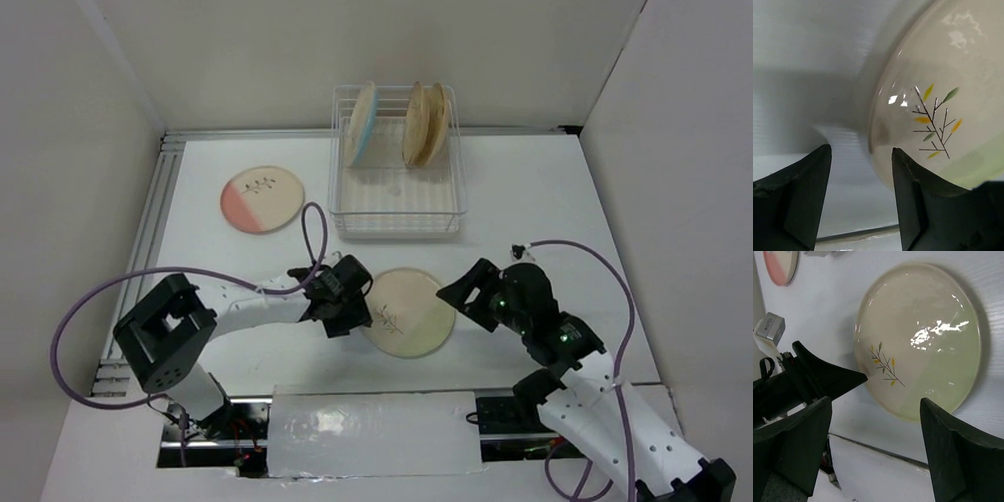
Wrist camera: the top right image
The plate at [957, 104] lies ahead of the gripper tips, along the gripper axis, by 3.3 centimetres.
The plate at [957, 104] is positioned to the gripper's right.
